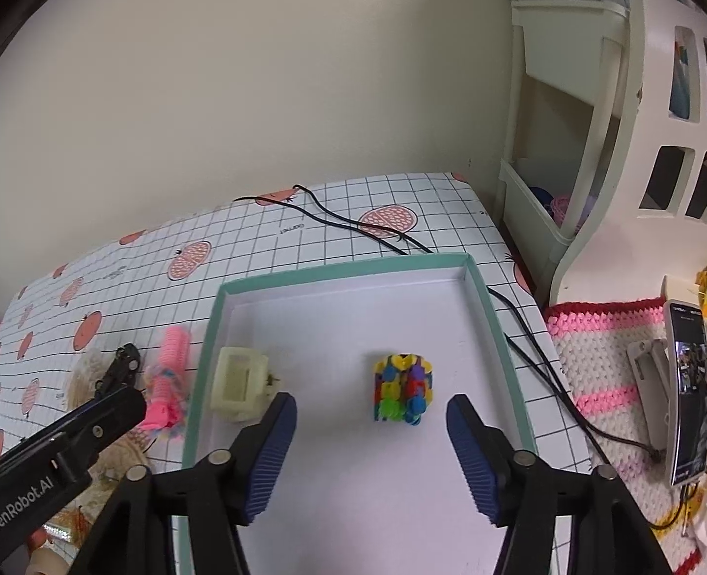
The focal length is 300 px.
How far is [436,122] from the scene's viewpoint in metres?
0.40

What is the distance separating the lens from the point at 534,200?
333 mm

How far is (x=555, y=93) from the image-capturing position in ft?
1.06

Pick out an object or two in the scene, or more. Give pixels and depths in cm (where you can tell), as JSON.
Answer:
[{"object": "crocheted pink-and-white mat", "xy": [609, 365], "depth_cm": 19.7}, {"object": "upright phone", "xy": [690, 390]}, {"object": "white openwork basket", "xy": [683, 144]}, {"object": "black cable", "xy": [351, 226]}, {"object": "pink hair roller", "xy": [167, 380], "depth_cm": 20.7}]

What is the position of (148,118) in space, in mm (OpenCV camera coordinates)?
(-334, -284, 351)

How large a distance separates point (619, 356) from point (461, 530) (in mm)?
218

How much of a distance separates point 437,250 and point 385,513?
0.25 m

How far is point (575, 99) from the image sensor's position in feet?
1.06

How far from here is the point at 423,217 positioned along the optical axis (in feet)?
1.13

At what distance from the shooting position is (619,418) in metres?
0.16

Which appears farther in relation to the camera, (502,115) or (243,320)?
(502,115)

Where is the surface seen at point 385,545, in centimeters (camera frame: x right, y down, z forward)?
(1.8, 15.9, 13.6)

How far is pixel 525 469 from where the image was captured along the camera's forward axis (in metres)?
0.06

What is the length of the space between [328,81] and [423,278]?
0.31 m

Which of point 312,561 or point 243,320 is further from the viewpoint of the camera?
point 243,320

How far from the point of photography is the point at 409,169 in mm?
459

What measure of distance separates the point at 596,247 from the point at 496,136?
30.9 cm

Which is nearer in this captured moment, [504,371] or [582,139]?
[504,371]
